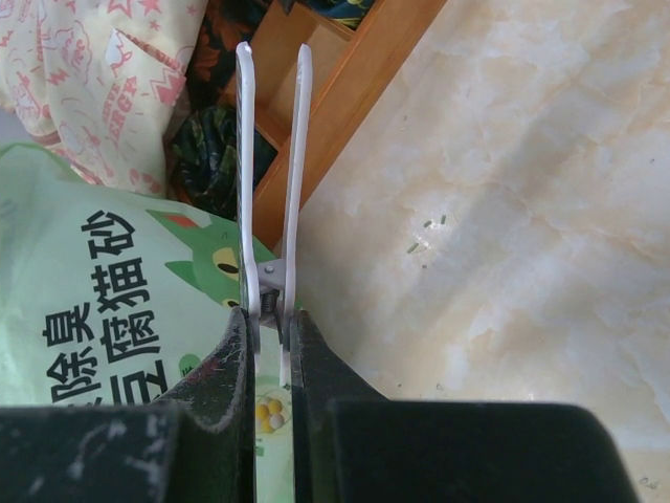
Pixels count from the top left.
camera range to the point at (401,244) = 30cm.
closest to lens, the point at (395,224) or the point at (271,78) = The point at (395,224).
more distant of the point at (297,345) / the point at (660,322) = The point at (660,322).
range the point at (263,108) to the point at (297,345) = 30cm.
Euclidean the point at (395,224)–the point at (271,78) = 16cm.
the point at (263,108) distance from lens = 37cm.
the point at (120,366) depth = 22cm.
